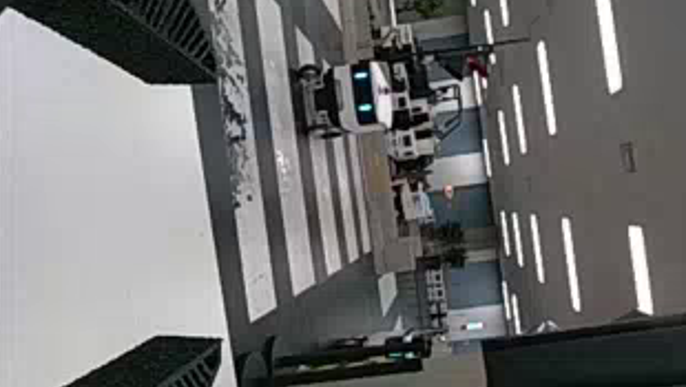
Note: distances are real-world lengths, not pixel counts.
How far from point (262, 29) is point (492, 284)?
12.72 metres

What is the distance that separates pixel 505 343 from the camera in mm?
1600

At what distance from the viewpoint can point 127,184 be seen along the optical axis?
0.59 m

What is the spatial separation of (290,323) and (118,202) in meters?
2.76

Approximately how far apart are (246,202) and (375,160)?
15.951 ft

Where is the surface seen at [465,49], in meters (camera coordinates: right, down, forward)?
(1.689, -1.971, 6.489)

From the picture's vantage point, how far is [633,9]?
3412 mm

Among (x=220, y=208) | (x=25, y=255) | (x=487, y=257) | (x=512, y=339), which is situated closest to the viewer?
(x=25, y=255)

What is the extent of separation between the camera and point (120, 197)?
0.57 metres

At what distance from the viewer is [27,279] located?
0.44 meters

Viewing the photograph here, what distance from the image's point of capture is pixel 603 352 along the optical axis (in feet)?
4.92

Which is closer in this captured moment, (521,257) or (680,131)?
(680,131)

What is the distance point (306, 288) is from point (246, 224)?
1.06 m

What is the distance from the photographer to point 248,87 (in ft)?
10.16

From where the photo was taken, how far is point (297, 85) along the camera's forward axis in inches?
163.77

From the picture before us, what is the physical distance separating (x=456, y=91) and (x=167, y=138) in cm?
1205.4

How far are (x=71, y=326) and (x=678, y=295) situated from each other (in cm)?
388.0

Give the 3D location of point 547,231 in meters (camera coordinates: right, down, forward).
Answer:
(3.254, 0.598, 7.314)

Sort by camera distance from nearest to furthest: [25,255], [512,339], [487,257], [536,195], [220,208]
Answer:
1. [25,255]
2. [512,339]
3. [220,208]
4. [536,195]
5. [487,257]

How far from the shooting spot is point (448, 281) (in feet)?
48.41

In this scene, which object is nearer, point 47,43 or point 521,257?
point 47,43

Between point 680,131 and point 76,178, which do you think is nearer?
point 76,178

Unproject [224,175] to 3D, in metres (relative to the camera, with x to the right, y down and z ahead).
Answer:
(-0.607, -0.090, 2.592)
